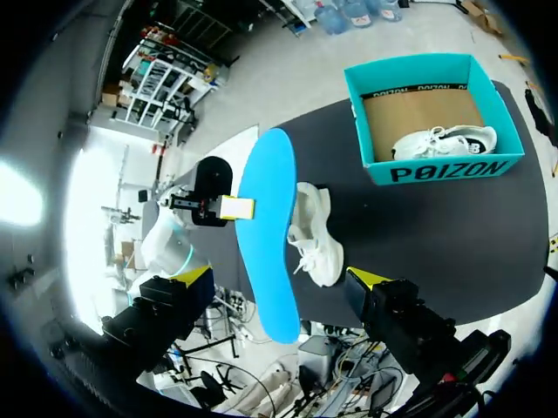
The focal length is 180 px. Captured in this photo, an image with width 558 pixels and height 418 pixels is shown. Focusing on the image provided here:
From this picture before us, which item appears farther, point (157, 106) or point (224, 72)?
point (157, 106)

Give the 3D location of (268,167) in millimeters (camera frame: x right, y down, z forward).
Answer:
(-13, -40, 194)

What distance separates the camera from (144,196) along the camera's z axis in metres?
2.520

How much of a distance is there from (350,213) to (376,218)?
76 mm

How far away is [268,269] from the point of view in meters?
0.178

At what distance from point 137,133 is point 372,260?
5449 mm

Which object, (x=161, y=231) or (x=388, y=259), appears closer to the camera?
(x=161, y=231)

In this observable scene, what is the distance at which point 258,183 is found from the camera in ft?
0.654

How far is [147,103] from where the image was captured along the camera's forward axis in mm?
2922

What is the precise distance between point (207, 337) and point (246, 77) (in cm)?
357.9

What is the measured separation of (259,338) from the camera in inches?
62.12

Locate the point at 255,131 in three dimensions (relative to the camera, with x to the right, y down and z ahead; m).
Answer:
(-0.092, -0.277, 0.645)

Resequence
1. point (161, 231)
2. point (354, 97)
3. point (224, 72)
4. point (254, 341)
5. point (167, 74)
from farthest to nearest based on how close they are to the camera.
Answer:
point (224, 72)
point (167, 74)
point (254, 341)
point (354, 97)
point (161, 231)

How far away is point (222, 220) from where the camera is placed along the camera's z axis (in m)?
0.283

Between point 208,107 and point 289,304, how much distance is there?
3671 mm

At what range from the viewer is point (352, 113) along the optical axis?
0.499 metres

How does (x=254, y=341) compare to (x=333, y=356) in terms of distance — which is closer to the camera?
(x=333, y=356)

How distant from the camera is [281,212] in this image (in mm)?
171

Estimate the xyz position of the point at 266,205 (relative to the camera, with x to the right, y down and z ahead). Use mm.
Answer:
(-14, 0, 185)

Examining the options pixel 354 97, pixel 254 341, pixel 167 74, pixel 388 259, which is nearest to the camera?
pixel 354 97

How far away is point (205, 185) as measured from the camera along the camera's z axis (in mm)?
268

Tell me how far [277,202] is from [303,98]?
1.829 metres

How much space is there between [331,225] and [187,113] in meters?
4.082
